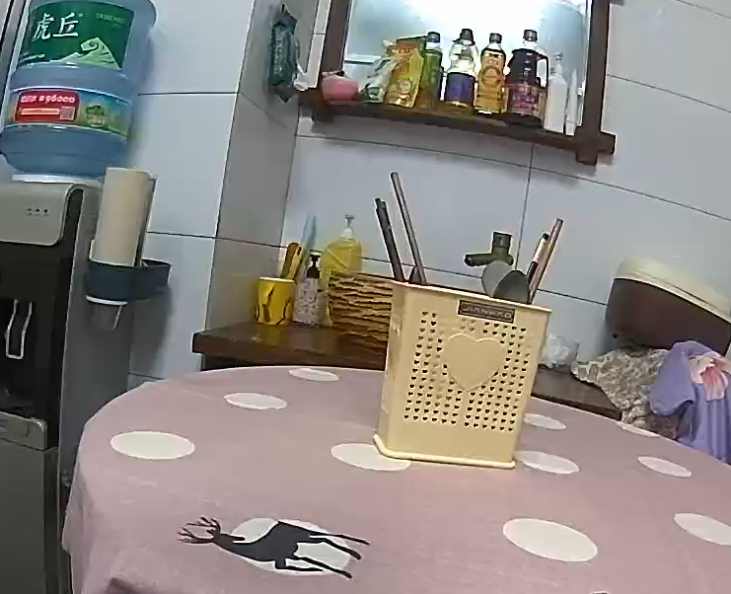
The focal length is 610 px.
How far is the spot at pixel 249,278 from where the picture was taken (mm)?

Approximately 1354 millimeters.

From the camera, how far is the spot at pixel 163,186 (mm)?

Approximately 1164 millimeters.

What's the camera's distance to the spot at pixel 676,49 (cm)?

Approximately 136.0 centimeters.

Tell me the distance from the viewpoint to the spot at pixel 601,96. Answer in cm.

Approximately 136.9 centimeters.

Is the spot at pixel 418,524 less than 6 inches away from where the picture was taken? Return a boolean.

False

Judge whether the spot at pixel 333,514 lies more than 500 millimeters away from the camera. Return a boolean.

False

